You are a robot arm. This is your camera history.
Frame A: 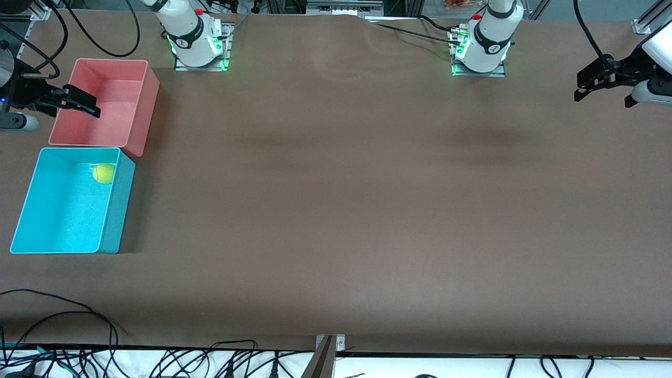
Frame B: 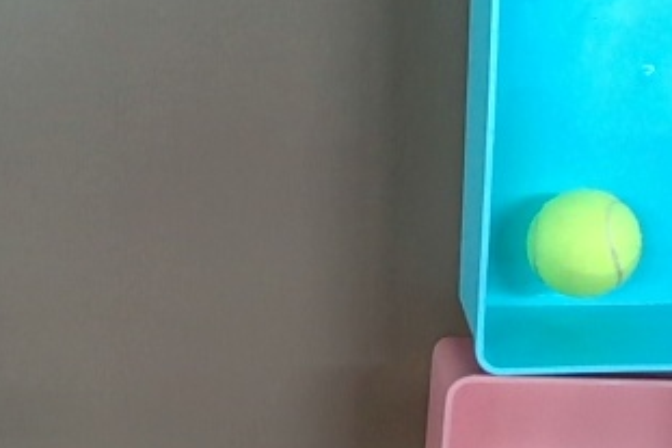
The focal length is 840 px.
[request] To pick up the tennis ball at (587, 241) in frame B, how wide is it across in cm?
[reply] 6.2 cm
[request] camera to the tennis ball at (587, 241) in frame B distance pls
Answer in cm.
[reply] 46.6 cm
